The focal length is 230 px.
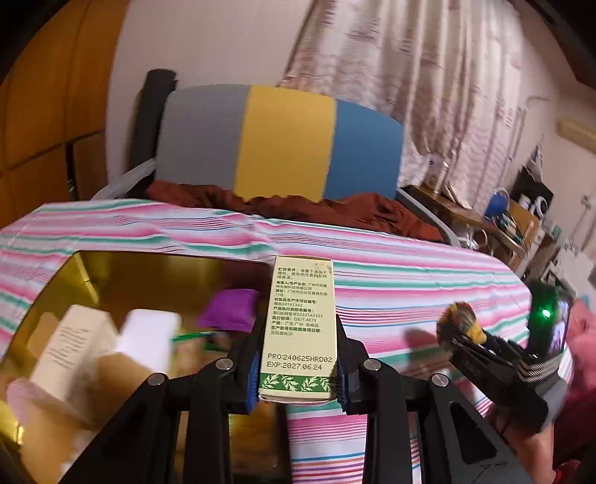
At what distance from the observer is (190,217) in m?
0.39

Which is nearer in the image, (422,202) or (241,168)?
(241,168)

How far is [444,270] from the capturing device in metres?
0.43

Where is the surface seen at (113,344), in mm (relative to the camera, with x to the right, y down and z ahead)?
(-166, 77, 149)

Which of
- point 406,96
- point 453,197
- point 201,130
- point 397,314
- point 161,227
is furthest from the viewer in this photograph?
point 453,197

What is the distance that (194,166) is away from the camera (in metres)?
0.83

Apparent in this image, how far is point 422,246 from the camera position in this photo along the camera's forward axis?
502 mm

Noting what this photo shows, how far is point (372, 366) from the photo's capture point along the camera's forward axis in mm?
72

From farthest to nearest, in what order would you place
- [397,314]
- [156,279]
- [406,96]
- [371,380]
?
[406,96]
[397,314]
[156,279]
[371,380]

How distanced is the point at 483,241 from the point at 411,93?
917mm

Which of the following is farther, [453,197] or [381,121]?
[453,197]

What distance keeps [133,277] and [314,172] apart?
2.735 ft

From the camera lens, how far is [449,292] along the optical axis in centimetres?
36.4

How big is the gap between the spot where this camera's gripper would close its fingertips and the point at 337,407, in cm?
10.6

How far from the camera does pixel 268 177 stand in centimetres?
89.4

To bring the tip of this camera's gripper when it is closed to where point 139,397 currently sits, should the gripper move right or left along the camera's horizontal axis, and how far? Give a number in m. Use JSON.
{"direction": "left", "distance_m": 0.049}

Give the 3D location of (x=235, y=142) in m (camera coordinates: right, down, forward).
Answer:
(-0.245, -0.475, 0.812)

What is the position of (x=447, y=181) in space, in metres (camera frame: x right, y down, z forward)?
(0.886, -0.458, 1.066)

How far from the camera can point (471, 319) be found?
0.644 ft

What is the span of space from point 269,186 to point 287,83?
1.876 ft

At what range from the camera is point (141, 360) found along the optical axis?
15.0cm

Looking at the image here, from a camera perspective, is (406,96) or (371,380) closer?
(371,380)

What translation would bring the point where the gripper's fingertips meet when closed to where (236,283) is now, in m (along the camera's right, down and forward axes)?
(-0.066, -0.008, 0.118)

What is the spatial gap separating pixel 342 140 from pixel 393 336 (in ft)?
2.86

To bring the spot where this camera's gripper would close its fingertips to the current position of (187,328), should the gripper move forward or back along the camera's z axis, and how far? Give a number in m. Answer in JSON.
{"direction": "forward", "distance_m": 0.083}

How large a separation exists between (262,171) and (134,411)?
933 millimetres

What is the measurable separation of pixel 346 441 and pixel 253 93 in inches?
41.94
